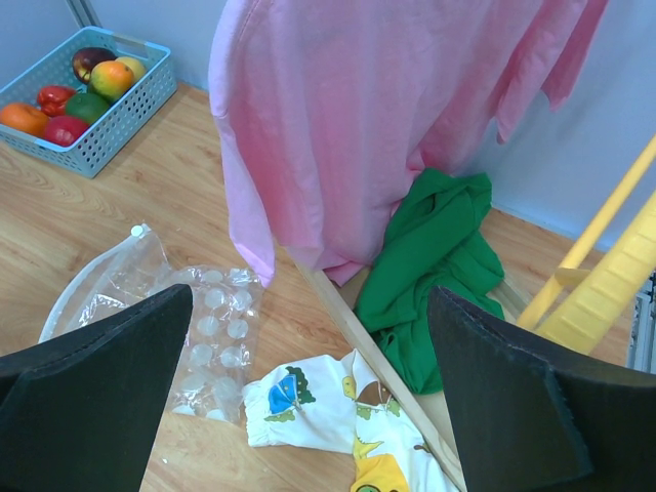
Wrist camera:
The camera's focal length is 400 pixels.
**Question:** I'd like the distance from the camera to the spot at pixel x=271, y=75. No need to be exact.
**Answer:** 252 millimetres

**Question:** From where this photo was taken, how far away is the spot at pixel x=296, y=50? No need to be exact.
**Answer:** 247 millimetres

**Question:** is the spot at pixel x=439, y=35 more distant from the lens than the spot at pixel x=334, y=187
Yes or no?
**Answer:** No

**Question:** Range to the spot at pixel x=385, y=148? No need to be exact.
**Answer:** 408 millimetres

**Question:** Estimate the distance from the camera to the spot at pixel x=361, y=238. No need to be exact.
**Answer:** 518 millimetres

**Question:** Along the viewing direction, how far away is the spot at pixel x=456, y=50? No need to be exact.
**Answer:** 367 millimetres

